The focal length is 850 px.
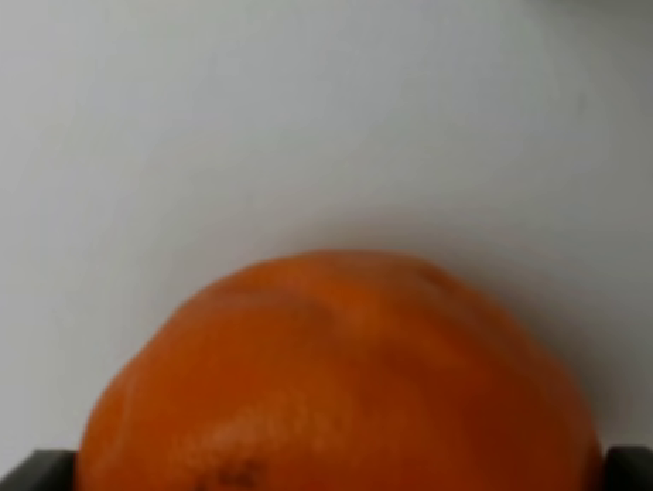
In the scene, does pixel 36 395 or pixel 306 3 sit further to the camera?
pixel 36 395

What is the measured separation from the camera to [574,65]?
0.426 ft

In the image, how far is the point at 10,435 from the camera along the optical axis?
6.06 inches

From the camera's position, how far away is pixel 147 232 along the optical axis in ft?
0.47

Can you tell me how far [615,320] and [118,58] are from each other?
0.09 meters

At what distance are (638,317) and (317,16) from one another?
0.07m

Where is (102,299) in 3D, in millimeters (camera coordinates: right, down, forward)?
(-38, 9, 146)

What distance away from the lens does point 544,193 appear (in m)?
0.14

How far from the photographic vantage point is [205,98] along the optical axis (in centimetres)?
13.6

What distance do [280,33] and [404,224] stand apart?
0.117 ft

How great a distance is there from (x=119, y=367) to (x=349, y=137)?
57 mm

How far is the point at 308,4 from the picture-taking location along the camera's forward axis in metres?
0.13

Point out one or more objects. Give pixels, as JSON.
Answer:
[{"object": "orange", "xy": [334, 420]}]

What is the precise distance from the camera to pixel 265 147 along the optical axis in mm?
137

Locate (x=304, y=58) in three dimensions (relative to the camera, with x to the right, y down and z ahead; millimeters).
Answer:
(-3, -29, 133)

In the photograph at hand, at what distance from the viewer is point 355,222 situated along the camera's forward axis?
138 mm
